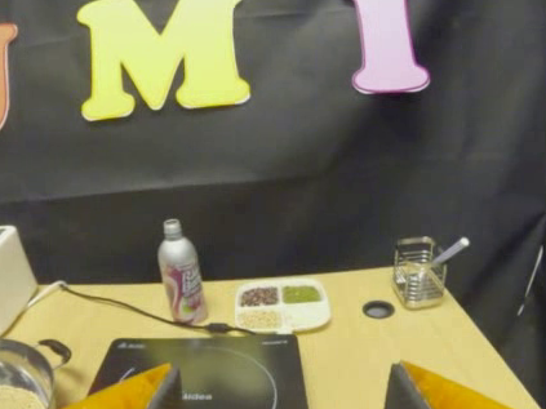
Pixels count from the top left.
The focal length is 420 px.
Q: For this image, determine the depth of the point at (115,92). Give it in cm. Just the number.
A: 77.4
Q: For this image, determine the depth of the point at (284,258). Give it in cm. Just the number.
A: 89.3
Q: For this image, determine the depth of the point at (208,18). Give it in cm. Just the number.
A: 74.8
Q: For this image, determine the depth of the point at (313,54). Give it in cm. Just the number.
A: 77.1
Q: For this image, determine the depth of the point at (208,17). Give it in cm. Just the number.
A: 74.8
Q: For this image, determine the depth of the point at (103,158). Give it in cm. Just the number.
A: 80.3
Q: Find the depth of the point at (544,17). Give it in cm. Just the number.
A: 70.1
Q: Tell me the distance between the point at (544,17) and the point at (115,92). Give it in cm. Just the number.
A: 95.9
